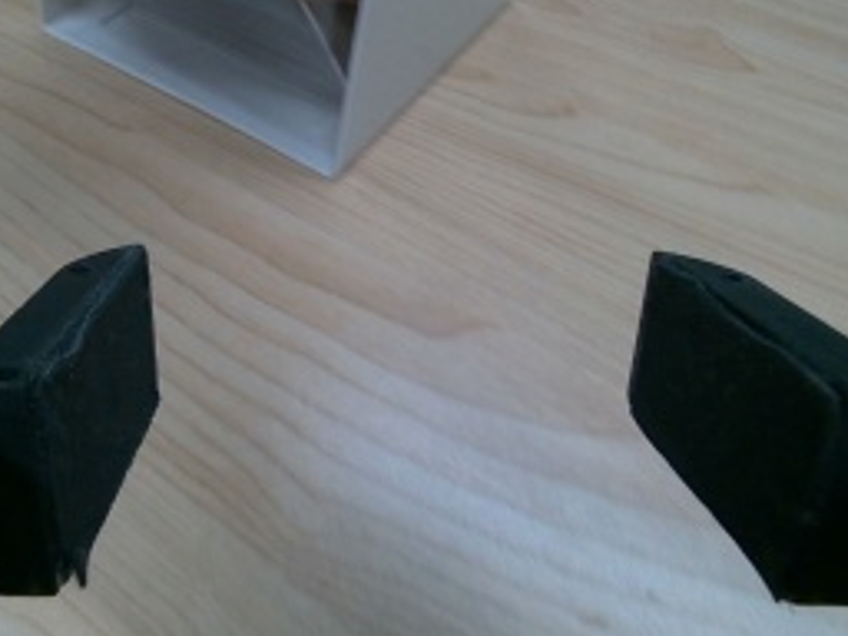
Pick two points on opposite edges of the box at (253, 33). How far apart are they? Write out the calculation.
Real span ≈ 15.2 cm
Edges: (85, 49), (494, 12)
Span in pixels = √((494 − 85)² + (49 − 12)²) = 411 px
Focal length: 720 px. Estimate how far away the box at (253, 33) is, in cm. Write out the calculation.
Depth = focal length × real span / span in pixels = 720 × 15.2 / 411 = 26.6 cm
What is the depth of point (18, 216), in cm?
21.8
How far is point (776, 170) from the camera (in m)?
0.234
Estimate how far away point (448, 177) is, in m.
0.230
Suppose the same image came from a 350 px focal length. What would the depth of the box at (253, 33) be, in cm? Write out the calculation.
Depth = focal length × real span / span in pixels = 350 × 15.2 / 411 = 12.9 cm
